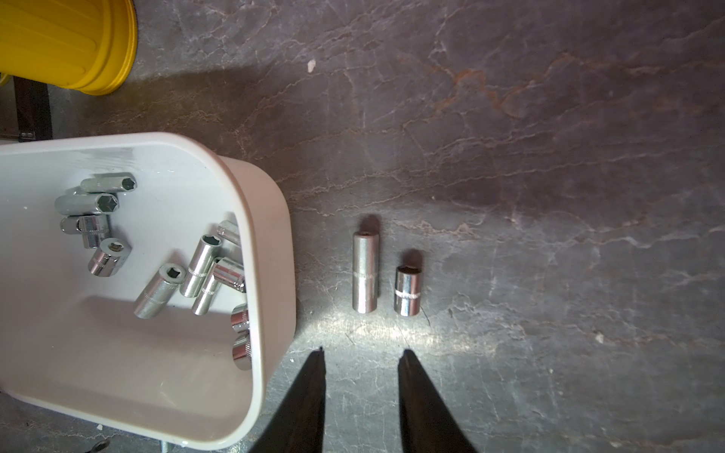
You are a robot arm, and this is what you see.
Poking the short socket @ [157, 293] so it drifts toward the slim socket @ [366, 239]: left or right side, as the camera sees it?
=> left
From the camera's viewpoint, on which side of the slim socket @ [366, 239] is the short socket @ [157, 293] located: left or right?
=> left
